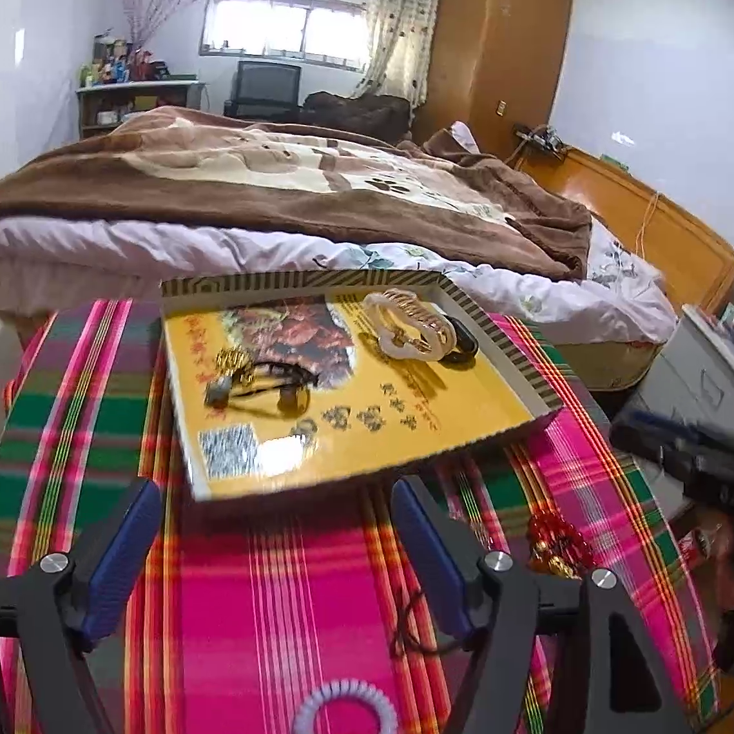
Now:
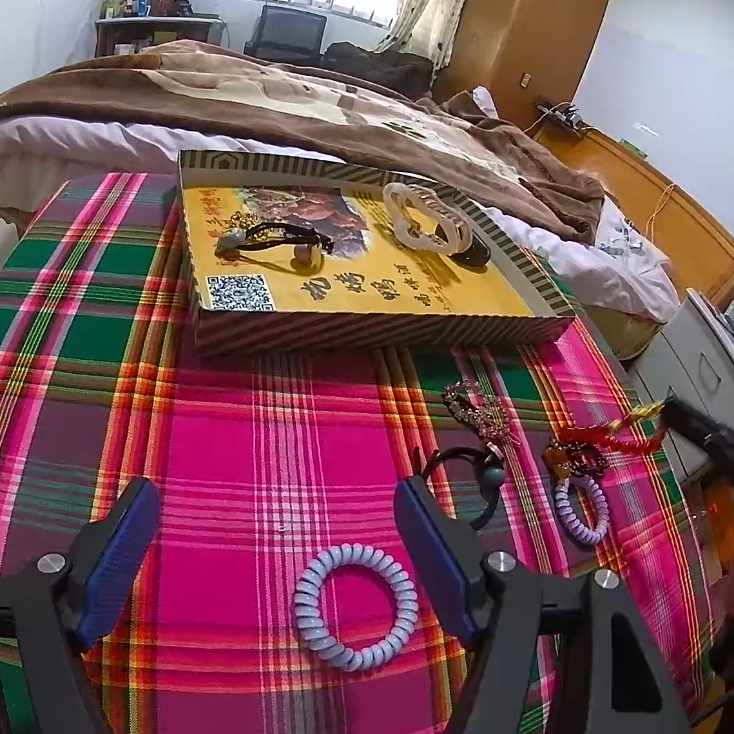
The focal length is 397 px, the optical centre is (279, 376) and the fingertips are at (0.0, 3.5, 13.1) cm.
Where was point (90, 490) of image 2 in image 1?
[120, 656]
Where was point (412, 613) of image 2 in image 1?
[393, 729]
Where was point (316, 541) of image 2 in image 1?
[310, 682]
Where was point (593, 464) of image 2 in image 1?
[580, 556]
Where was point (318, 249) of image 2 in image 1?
[303, 390]
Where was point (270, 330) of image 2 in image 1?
[260, 502]
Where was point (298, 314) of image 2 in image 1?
[287, 489]
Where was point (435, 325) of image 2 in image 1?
[418, 463]
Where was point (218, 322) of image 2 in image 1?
[213, 505]
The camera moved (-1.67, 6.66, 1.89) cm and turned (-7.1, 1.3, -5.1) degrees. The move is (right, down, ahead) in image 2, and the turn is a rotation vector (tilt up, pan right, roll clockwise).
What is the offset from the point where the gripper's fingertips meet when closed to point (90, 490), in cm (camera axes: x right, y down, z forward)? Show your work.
In image 1: (120, 656)
Lens distortion: too large to triangulate
Estimated depth ≈ 15.2 cm
Right of the camera ≈ -8.1 cm
Down from the camera ≈ 4.9 cm
From the fingertips = (right, down, depth) − fingertips = (-8.1, 4.9, 15.2) − (0.0, 3.5, 13.1) = (-8.1, 1.4, 2.1) cm
Would closing now pinch that exact spot? no
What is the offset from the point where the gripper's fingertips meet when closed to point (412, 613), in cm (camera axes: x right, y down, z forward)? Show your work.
In image 1: (393, 729)
Lens distortion: too large to triangulate
Estimated depth ≈ 13.7 cm
Right of the camera ≈ 5.5 cm
Down from the camera ≈ 9.8 cm
From the fingertips = (right, down, depth) − fingertips = (5.5, 9.8, 13.7) − (0.0, 3.5, 13.1) = (5.5, 6.3, 0.6) cm
Would closing now pinch that exact spot? no
